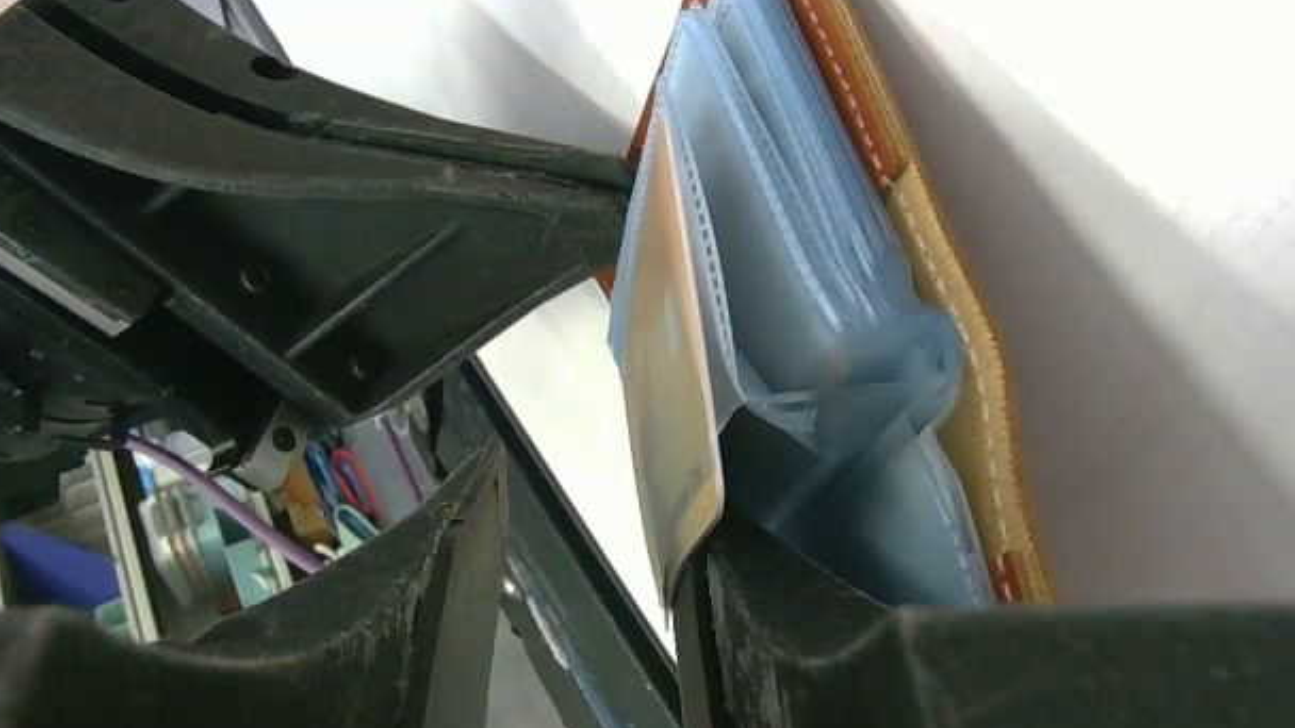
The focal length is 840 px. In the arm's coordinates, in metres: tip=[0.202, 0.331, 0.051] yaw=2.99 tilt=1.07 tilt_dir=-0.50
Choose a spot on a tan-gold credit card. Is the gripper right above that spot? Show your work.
Tan-gold credit card: pixel (671, 424)
Spot straight below the gripper: (751, 400)
Offset right in the image ≈ 0.029 m (measured in the arm's xy plane; from this camera angle, the point appears left of the landing spot)
Offset up in the image ≈ 0.029 m (measured in the arm's xy plane; from this camera angle, the point appears below the landing spot)
Image right, in the arm's axes = (cos(yaw), sin(yaw)) = (cos(2.99), sin(2.99)) = (-0.989, 0.151)
Image up, in the arm's axes = (-sin(yaw), cos(yaw)) = (-0.151, -0.989)
Move = offset right × image right + offset up × image up = 0.029 × (-0.989, 0.151) + 0.029 × (-0.151, -0.989) = (-0.033, -0.024) m
Goal = tip + move = (0.202, 0.331) + (-0.033, -0.024) = (0.169, 0.307) m
Length of the move = √((-0.033)² + (-0.024)²) = 0.041 m
Lined up (within 0.02 m)? 0.041 ≥ 0.02, so no
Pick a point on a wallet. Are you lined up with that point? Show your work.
Wallet: pixel (853, 369)
Spot straight below the gripper: (751, 400)
Offset right in the image ≈ 0.050 m
Offset up in the image ≈ 0.046 m
Image right, in the arm's axes = (cos(yaw), sin(yaw)) = (cos(2.99), sin(2.99)) = (-0.989, 0.151)
Image up, in the arm's axes = (-sin(yaw), cos(yaw)) = (-0.151, -0.989)
Move = offset right × image right + offset up × image up = 0.050 × (-0.989, 0.151) + 0.046 × (-0.151, -0.989) = (-0.056, -0.038) m
Goal = tip + move = (0.202, 0.331) + (-0.056, -0.038) = (0.146, 0.293) m
Length of the move = √((-0.056)² + (-0.038)²) = 0.068 m
Lined up (within 0.02 m)? 0.068 ≥ 0.02, so no
